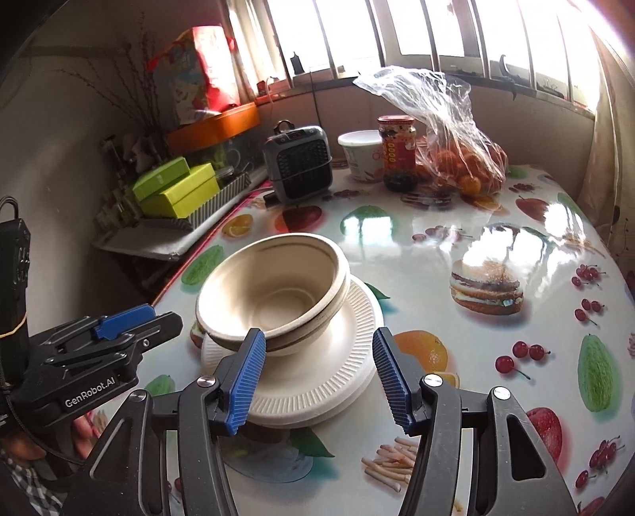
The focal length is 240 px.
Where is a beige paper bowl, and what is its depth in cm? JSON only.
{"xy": [283, 285], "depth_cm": 24.4}
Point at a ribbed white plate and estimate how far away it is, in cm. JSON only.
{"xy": [309, 386], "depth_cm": 17.4}
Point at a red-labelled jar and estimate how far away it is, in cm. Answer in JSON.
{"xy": [397, 131], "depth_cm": 33.7}
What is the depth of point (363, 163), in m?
0.439
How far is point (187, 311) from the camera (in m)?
0.302
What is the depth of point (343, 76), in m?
0.522
